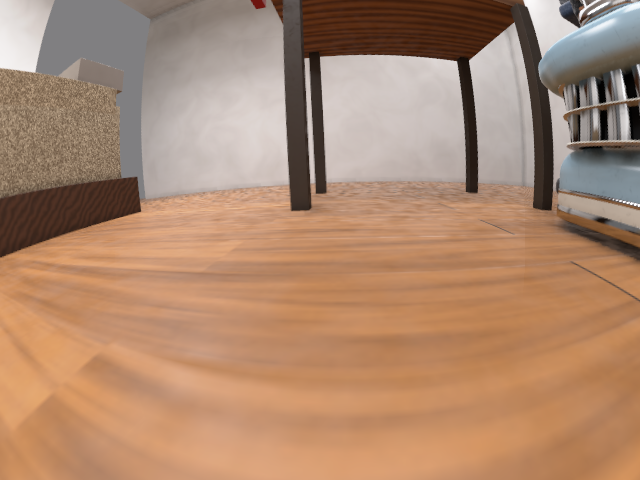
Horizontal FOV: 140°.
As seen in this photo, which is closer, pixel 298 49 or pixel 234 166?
pixel 298 49

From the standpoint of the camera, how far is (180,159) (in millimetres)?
2682

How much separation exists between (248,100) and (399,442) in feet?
9.677

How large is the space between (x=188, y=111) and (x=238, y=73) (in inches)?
28.88

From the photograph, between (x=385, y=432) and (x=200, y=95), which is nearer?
(x=385, y=432)

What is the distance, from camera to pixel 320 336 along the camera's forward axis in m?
0.152

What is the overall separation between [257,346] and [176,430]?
7.1cm

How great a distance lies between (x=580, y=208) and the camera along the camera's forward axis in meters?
0.305

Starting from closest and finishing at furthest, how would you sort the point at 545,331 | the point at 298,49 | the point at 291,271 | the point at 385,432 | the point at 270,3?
the point at 385,432 < the point at 545,331 < the point at 291,271 < the point at 298,49 < the point at 270,3

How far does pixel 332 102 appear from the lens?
2.381 m

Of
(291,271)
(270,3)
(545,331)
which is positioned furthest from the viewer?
(270,3)

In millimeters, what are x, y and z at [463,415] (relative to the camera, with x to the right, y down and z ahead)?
(60, 74, 81)

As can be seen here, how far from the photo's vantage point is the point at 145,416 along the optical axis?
0.081 meters

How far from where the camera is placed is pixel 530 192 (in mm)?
1354

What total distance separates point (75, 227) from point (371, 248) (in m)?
1.074

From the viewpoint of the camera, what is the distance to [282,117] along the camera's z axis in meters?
2.468

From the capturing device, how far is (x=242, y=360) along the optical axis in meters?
0.130

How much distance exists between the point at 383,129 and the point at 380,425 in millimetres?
2669

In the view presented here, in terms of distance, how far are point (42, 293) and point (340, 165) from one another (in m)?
2.549

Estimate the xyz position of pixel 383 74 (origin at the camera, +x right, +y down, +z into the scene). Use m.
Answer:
(0.647, -1.687, 2.246)

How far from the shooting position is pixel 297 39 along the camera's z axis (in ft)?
1.849

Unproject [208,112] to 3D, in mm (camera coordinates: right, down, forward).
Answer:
(-1251, -1431, 2514)

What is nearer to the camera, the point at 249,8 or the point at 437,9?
the point at 437,9
